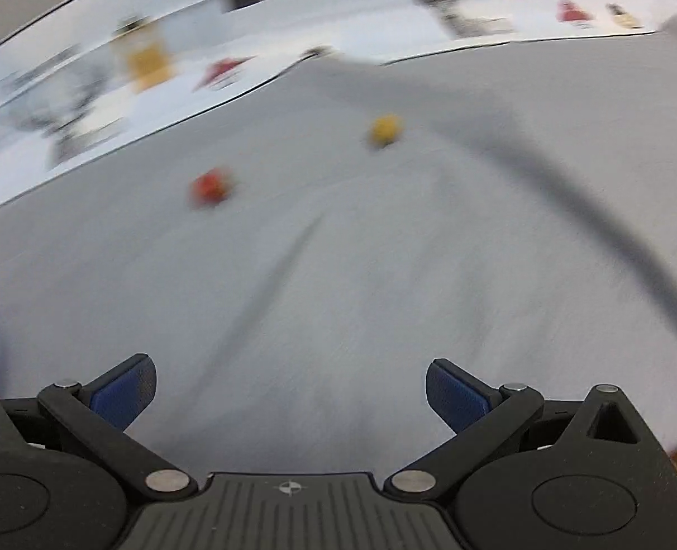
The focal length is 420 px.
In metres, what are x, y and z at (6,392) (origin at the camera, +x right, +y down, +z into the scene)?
(-0.281, 0.105, 0.265)

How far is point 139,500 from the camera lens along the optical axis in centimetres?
5.2

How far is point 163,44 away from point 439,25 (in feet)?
1.354

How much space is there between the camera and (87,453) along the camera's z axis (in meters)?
0.061

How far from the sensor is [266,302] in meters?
0.301

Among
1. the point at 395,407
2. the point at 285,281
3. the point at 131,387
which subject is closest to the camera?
the point at 131,387

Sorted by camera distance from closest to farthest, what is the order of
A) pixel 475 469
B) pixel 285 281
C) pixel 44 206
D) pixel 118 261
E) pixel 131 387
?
pixel 475 469 < pixel 131 387 < pixel 285 281 < pixel 118 261 < pixel 44 206

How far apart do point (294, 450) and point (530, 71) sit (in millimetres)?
540

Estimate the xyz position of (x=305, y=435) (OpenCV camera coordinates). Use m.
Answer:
(-0.018, 0.094, 0.232)

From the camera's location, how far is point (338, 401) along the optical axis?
245mm

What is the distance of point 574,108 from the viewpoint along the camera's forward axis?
0.421 m

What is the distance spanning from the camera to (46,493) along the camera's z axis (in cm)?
4.4

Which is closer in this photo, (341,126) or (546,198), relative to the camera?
(546,198)

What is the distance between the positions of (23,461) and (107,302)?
0.305m

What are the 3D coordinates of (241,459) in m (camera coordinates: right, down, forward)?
(-0.055, 0.109, 0.226)

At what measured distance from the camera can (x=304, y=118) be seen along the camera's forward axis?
43.5cm

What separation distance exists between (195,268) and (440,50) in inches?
18.14

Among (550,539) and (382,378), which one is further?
(382,378)

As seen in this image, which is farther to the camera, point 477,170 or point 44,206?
point 44,206

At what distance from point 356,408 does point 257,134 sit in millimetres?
315

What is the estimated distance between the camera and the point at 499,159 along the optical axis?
0.356 m

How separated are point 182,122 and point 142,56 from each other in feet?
0.451

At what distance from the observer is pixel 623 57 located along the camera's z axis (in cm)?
50.5
